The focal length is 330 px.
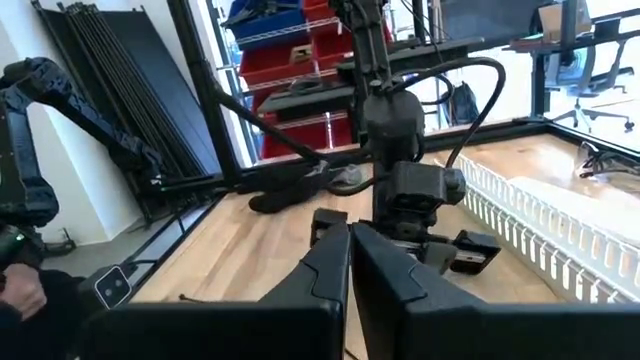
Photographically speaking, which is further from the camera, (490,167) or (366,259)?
(490,167)

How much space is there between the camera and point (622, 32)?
1835 millimetres

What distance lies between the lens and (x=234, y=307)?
0.115ft

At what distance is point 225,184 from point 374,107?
21.19 inches

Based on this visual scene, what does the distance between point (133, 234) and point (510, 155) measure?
10.846 ft

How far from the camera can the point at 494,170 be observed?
0.551m

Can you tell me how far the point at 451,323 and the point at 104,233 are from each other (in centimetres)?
351.7

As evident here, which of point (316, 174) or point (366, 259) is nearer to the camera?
point (366, 259)

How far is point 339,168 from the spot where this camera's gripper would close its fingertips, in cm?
54.1

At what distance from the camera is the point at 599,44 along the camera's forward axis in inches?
74.98

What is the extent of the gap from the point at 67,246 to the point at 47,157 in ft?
2.934

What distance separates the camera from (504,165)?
56.0cm

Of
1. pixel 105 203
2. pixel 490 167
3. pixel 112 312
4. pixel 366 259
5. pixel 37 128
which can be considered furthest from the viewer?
pixel 105 203

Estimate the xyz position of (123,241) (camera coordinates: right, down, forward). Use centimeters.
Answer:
(-180.7, 55.0, 296.0)

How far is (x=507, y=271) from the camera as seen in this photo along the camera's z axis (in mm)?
325

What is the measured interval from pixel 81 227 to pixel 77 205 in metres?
0.233

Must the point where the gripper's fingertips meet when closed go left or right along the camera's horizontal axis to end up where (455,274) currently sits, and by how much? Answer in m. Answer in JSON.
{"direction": "right", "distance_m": 0.130}

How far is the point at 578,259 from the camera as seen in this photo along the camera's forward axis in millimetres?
268

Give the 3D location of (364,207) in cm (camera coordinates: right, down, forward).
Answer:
(7.1, 4.2, 52.5)

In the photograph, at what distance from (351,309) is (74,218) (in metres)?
3.398

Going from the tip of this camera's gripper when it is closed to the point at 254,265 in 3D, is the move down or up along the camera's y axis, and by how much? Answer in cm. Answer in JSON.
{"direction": "down", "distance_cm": 9.5}

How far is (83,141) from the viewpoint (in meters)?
2.763

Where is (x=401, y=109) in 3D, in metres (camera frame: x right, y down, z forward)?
(0.079, -0.071, 0.319)

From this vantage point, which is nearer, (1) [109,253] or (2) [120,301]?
(2) [120,301]

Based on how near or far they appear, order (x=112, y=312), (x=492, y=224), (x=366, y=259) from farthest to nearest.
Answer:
(x=492, y=224)
(x=366, y=259)
(x=112, y=312)

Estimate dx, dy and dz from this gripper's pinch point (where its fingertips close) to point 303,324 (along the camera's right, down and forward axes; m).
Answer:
(-0.012, -0.003, -0.074)

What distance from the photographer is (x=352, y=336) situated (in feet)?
0.959
